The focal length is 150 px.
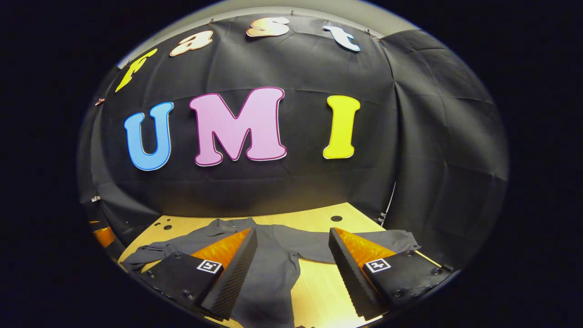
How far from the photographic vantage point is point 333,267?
319 millimetres

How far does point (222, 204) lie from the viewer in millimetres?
584

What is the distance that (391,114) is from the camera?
653 mm

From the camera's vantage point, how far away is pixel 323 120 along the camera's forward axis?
0.565 metres

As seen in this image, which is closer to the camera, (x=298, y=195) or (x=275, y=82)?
(x=275, y=82)

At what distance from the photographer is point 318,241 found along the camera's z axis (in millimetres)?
459

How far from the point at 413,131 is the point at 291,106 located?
2.255ft

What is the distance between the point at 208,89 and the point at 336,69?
549 mm

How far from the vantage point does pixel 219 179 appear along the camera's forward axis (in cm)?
54.2

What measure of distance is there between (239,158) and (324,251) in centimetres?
48.4

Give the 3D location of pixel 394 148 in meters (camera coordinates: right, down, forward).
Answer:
(0.625, -0.132, 0.729)

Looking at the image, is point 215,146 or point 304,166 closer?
point 215,146

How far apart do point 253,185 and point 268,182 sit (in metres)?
0.069

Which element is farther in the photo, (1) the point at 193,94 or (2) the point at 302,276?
(1) the point at 193,94

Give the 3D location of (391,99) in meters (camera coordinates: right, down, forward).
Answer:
(0.579, -0.458, 0.623)

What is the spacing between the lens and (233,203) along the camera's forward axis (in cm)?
59.8

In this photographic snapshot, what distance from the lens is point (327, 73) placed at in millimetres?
497
